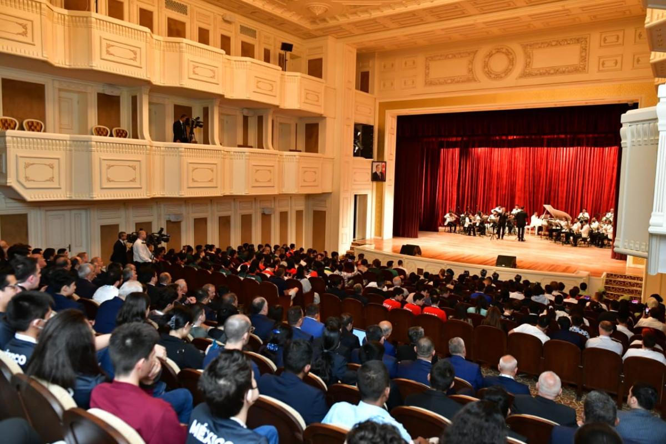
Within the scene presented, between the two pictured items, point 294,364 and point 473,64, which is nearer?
point 294,364

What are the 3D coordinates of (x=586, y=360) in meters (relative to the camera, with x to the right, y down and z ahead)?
(3.01, 1.64, 5.60)

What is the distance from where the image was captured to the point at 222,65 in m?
13.4

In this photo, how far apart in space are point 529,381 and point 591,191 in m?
16.4

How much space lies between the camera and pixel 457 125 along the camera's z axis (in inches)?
717

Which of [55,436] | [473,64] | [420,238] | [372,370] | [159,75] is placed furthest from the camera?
[420,238]

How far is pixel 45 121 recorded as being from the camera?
11.1 metres

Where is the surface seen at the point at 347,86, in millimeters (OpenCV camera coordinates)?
(533, -4916, 17125)

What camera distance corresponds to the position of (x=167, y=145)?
1220 cm

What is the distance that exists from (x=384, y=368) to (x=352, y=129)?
15402 millimetres

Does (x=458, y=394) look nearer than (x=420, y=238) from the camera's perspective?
Yes

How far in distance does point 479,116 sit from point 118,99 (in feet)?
40.5

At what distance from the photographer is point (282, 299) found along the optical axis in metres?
7.52

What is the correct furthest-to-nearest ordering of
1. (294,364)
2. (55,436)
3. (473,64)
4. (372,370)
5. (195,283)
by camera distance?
(473,64)
(195,283)
(294,364)
(372,370)
(55,436)

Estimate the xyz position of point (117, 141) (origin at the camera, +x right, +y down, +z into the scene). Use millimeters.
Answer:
(-4961, -1863, 10906)

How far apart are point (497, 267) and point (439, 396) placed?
10902mm

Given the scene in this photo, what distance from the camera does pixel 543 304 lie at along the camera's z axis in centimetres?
805

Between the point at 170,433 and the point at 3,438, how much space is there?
2.12 feet

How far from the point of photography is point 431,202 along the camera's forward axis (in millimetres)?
22391

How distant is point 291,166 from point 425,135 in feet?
20.6

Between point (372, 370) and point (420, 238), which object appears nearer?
point (372, 370)

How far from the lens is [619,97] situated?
13.9 meters

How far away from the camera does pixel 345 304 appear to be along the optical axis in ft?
24.2
